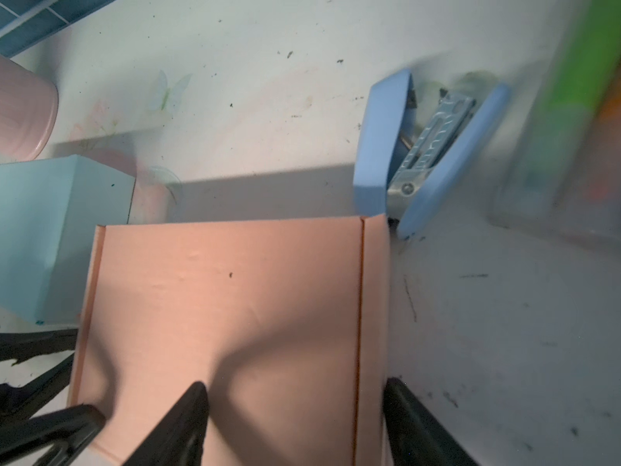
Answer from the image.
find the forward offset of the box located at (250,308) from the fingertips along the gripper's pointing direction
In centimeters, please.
Approx. 1.5 centimeters.

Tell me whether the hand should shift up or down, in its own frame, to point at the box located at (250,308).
Up.

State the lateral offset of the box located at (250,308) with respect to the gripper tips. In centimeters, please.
1.4 centimeters left.

